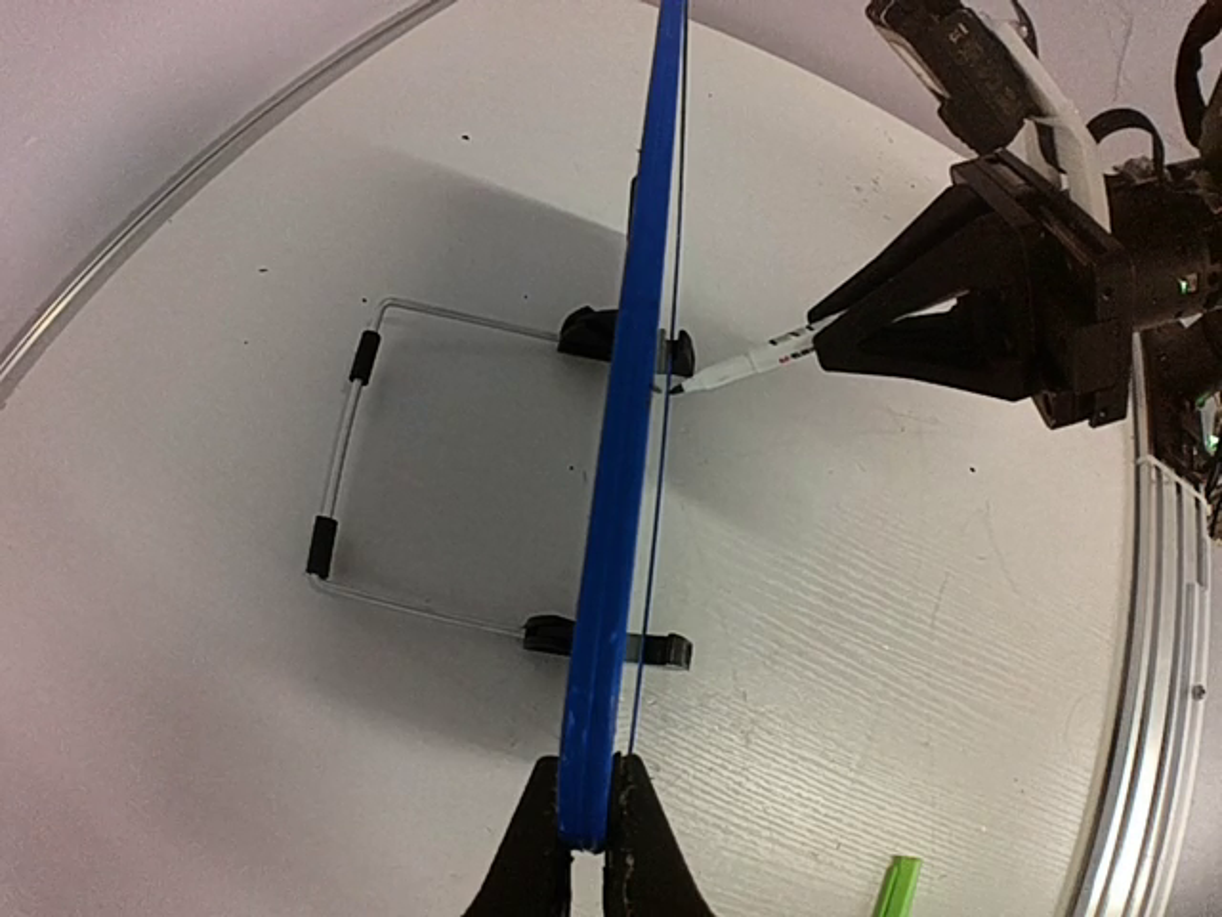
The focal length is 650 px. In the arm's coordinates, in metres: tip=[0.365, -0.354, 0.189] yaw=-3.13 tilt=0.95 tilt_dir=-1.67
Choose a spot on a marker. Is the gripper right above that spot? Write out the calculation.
Marker: at (795, 344)
Going straight down, the gripper lands at: (533, 770)
Gap right in the image ≈ 0.083 m
Gap up in the image ≈ 0.140 m
Image right, in the arm's axes = (cos(yaw), sin(yaw)) = (cos(-3.13), sin(-3.13)) = (-1.000, -0.012)
Image up, in the arm's axes = (-sin(yaw), cos(yaw)) = (0.012, -1.000)
Move = gap right * image right + gap up * image up = 0.083 * (-1.000, -0.012) + 0.140 * (0.012, -1.000) = (-0.081, -0.141) m
Goal = tip + move = (0.365, -0.354) + (-0.081, -0.141) = (0.284, -0.495) m
Length of the move = sqrt((-0.081)^2 + (-0.141)^2) = 0.163 m
Lined up (within 0.02 m)? 0.163 >= 0.02, so no
